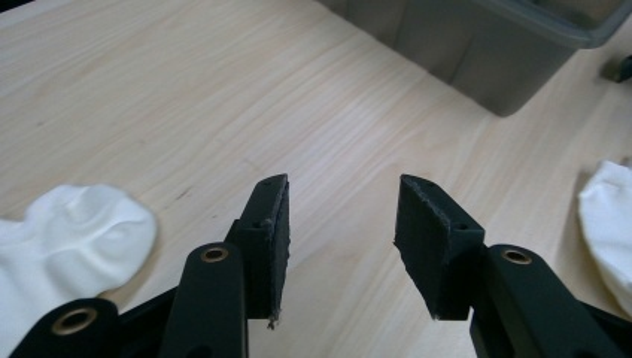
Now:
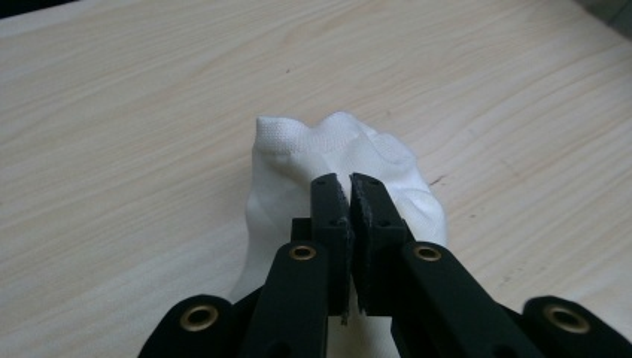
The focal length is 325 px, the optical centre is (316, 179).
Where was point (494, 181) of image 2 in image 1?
[236, 180]
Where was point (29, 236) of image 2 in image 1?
out of view
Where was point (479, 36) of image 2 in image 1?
[235, 50]
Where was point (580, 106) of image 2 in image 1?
[318, 95]
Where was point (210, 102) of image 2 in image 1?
out of view
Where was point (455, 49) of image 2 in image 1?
[211, 67]
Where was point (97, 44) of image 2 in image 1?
out of view
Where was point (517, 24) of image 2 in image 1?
[271, 32]
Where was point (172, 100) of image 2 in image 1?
out of view
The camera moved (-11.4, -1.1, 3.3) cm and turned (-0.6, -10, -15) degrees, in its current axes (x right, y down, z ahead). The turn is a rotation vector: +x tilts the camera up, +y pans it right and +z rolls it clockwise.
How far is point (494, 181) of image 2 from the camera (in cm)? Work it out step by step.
Same point in image 1: (236, 180)
Lens distortion: small
Without the rotation = (236, 180) rotated by (0.6, 10, 15) degrees = (296, 164)
Disparity in x = 296 - 494 = -198 px
Pixels from centre = 296 - 316 = -20 px
Depth = (focal length × move right - pixels from centre × move ahead) / disparity = (325 × (-11.4) - (-20) × 3.3) / (-198) = (-3705 - (-66)) / (-198) = -3639 / (-198) = 18.4 cm
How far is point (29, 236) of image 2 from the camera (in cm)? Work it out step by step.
Same point in image 1: out of view, so can't triangulate
Depth by eye ≈ 15.8 cm
